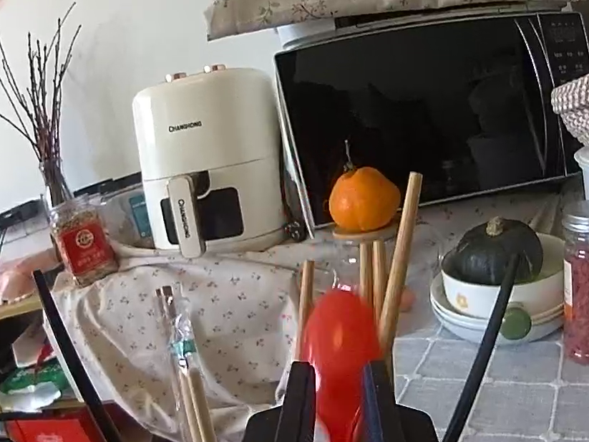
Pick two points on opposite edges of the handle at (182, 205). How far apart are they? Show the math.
True size ≈ 11.4 cm
Edge pixels: (177, 176), (193, 257)
Size in the image = √((193 − 177)² + (257 − 176)²) = 83 px
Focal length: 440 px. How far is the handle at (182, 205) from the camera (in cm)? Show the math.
Depth = focal length × true size ÷ size in the image = 440 × 11.4 ÷ 83 = 60.4 cm
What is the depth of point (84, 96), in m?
0.825
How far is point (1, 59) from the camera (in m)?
0.768
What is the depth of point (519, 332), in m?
0.361
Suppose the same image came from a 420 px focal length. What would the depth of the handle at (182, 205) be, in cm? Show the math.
Depth = focal length × true size ÷ size in the image = 420 × 11.4 ÷ 83 = 57.7 cm
